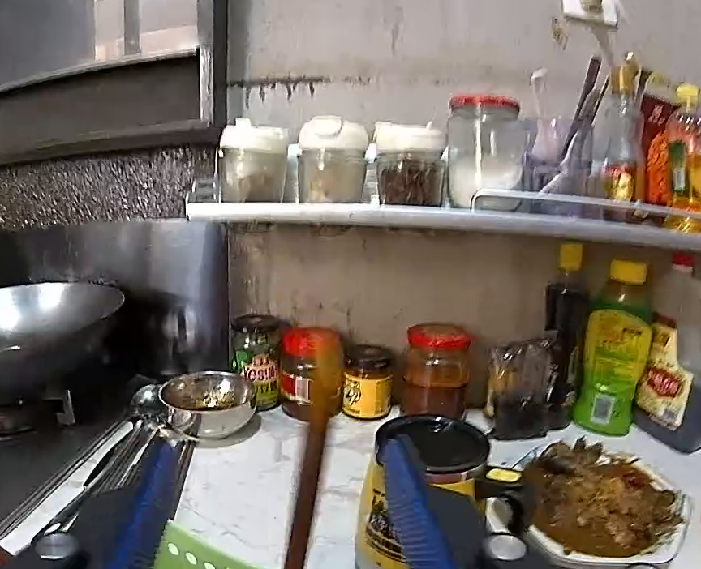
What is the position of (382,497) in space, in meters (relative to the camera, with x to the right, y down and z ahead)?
(0.026, 0.149, 0.331)

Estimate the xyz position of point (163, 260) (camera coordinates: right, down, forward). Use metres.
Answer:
(-0.272, -0.038, 0.698)

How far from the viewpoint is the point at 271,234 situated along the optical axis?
2.246ft

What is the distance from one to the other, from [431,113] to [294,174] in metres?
0.202

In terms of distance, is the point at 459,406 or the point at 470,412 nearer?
the point at 459,406

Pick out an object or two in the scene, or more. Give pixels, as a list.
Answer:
- brown wooden spoon (304,501)

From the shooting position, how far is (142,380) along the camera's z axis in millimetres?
713

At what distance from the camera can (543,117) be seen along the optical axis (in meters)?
0.533

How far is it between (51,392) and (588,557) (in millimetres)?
620

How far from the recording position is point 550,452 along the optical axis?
0.496m

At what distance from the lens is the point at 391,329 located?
0.697m

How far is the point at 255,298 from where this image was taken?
706mm

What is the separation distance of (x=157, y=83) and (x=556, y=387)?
26.90 inches

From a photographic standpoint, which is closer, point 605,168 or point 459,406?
point 605,168

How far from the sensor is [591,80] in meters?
0.477

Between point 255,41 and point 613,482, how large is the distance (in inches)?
27.53

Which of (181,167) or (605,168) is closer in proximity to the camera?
(605,168)

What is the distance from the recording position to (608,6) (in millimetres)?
566
